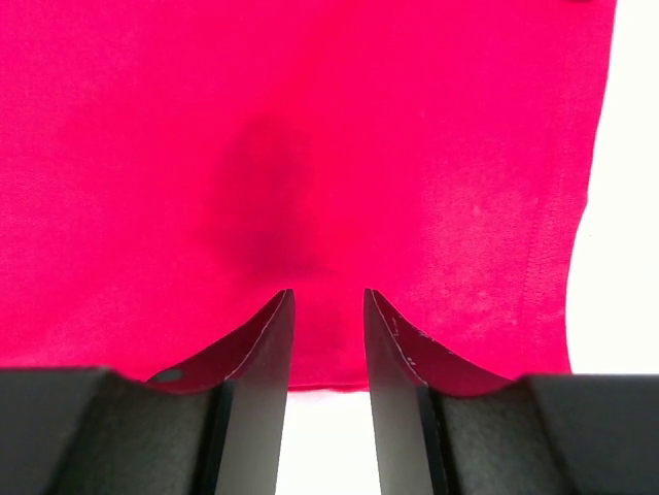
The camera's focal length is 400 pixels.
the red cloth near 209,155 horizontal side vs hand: left
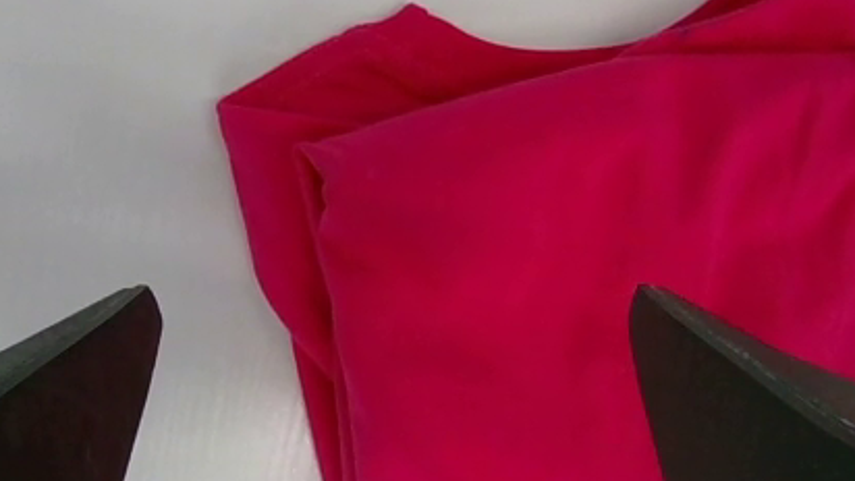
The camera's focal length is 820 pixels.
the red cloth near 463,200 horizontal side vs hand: right
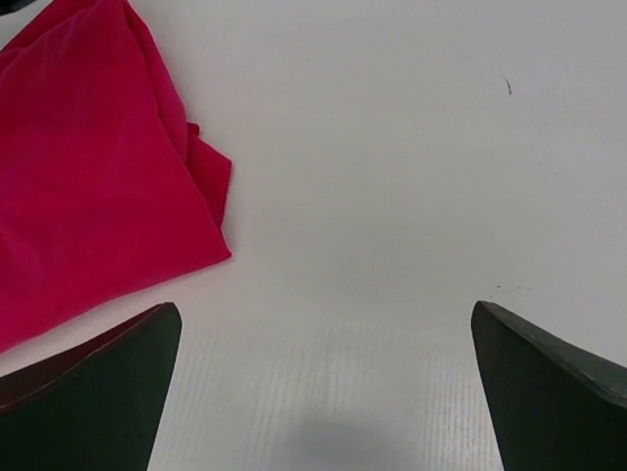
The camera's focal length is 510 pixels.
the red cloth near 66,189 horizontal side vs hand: left
